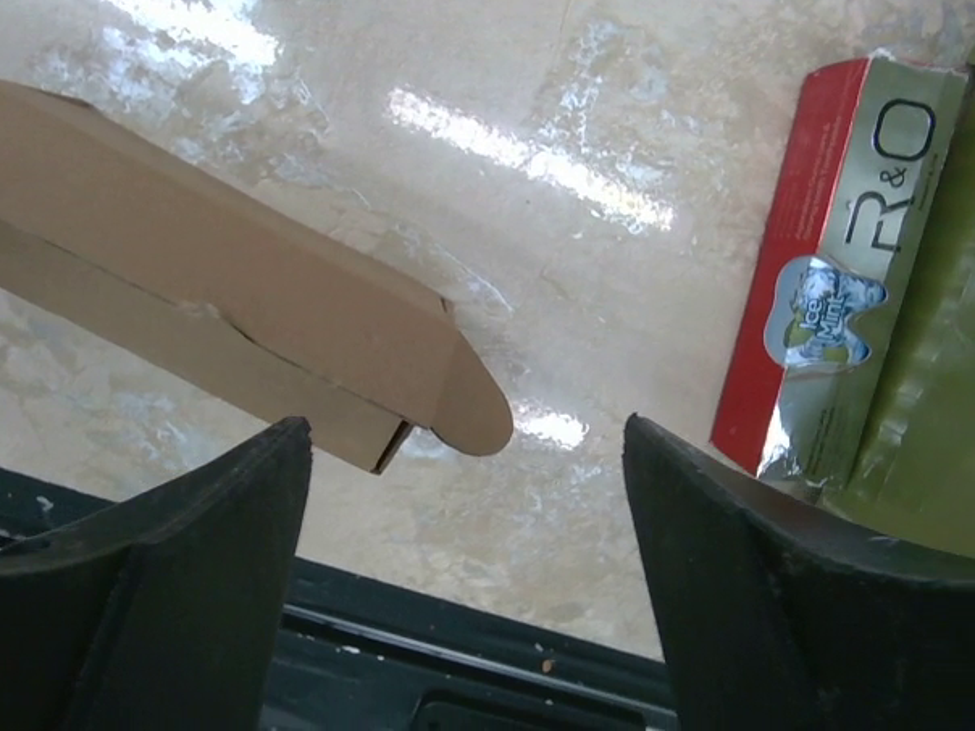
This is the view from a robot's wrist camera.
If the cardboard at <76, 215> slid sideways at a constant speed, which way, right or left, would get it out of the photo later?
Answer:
right
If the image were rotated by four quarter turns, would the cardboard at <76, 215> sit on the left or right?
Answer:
left
